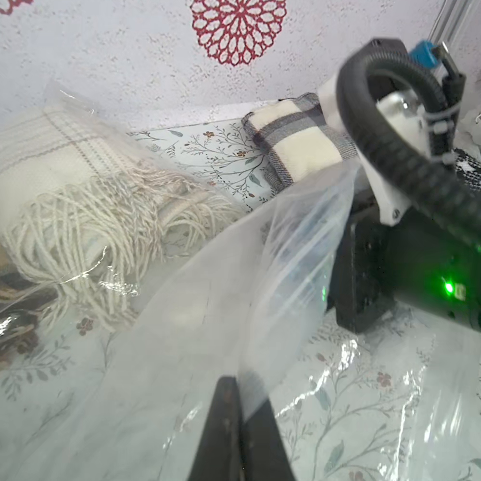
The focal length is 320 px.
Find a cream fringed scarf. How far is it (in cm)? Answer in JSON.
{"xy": [85, 209], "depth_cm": 32.4}
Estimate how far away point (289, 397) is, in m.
0.286
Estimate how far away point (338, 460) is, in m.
0.259
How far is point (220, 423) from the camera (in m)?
0.076
